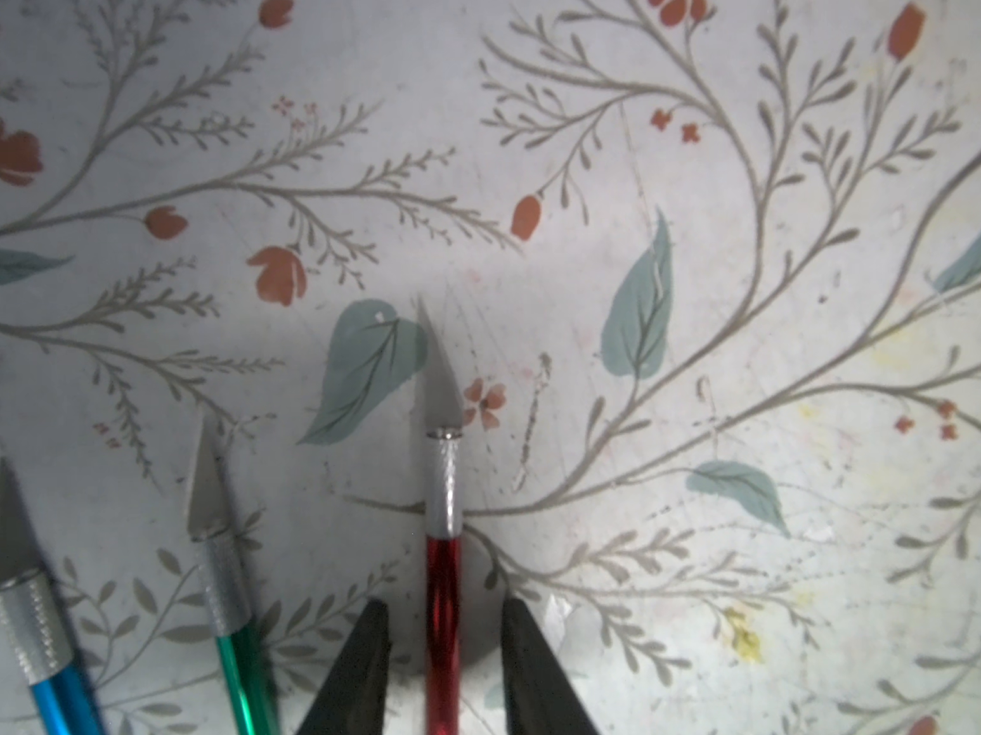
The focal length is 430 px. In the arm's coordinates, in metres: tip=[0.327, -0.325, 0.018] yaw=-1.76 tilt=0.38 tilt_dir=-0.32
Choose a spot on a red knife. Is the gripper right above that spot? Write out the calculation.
Red knife: at (441, 651)
Going straight down, the gripper lands at: (441, 620)
Error right in the picture ~ 0.000 m
Error up in the picture ~ -0.005 m
Picture right, in the arm's axes = (cos(yaw), sin(yaw)) = (cos(-1.76), sin(-1.76)) = (-0.188, -0.982)
Picture up, in the arm's axes = (-sin(yaw), cos(yaw)) = (0.982, -0.188)
Move = error right * picture right + error up * picture up = 0.000 * (-0.188, -0.982) + (-0.005) * (0.982, -0.188) = (-0.005, 0.001) m
Target = tip + move = (0.327, -0.325) + (-0.005, 0.001) = (0.322, -0.324) m
Distance to move = sqrt((-0.005)**2 + 0.001**2) = 0.005 m
Lined up (within 0.02 m)? 0.005 < 0.02, so yes
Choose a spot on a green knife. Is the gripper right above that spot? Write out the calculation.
Green knife: at (241, 666)
Going straight down, the gripper lands at: (441, 620)
Error right in the picture ~ -0.043 m
Error up in the picture ~ -0.006 m
Picture right, in the arm's axes = (cos(yaw), sin(yaw)) = (cos(-1.76), sin(-1.76)) = (-0.188, -0.982)
Picture up, in the arm's axes = (-sin(yaw), cos(yaw)) = (0.982, -0.188)
Move = error right * picture right + error up * picture up = -0.043 * (-0.188, -0.982) + (-0.006) * (0.982, -0.188) = (0.002, 0.043) m
Target = tip + move = (0.327, -0.325) + (0.002, 0.043) = (0.329, -0.282) m
Distance to move = sqrt(0.002**2 + 0.043**2) = 0.043 m
Lined up (within 0.02 m)? 0.043 >= 0.02, so no
